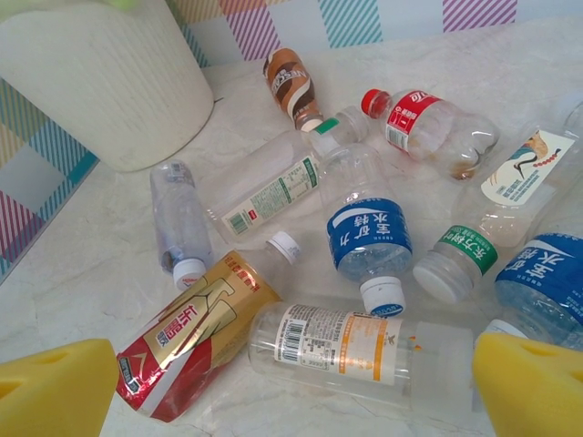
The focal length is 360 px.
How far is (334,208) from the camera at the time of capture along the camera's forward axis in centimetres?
31.1

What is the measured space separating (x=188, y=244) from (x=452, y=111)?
0.284 m

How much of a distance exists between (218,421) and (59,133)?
1.979 feet

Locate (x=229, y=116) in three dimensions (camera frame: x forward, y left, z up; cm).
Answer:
(56.6, 9.2, 16.4)

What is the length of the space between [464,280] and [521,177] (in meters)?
0.089

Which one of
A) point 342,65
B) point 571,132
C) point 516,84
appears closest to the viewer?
point 571,132

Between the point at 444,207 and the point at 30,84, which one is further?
the point at 30,84

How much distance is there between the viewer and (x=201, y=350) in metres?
0.276

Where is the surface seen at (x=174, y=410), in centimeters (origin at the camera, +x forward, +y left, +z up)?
(28.2, 9.0, -15.1)

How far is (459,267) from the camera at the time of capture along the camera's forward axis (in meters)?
0.252

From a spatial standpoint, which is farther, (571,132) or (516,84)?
(516,84)

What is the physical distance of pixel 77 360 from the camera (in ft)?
0.257

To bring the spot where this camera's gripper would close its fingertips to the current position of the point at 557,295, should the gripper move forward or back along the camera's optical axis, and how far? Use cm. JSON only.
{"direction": "forward", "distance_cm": 11.2}

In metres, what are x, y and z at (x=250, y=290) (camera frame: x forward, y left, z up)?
(0.290, 0.029, -0.058)

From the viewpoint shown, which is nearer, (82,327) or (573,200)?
(573,200)

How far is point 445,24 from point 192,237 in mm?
456

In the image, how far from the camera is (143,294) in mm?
405

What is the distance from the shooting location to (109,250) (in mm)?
472

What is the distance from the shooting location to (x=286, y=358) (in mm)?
250

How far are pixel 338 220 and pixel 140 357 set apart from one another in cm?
19.0

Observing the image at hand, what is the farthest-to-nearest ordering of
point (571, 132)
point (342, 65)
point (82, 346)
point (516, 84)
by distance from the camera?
point (342, 65) → point (516, 84) → point (571, 132) → point (82, 346)

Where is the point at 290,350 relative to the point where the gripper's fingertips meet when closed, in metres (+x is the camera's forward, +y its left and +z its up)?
(0.157, -0.001, -0.057)

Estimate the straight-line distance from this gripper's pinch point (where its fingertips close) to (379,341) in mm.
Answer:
155

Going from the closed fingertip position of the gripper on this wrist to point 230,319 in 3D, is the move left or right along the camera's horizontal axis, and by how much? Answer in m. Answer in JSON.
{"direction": "left", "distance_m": 0.046}

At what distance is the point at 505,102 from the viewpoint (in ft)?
1.263

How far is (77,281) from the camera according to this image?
0.458m

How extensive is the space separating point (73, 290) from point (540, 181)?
50.7 cm
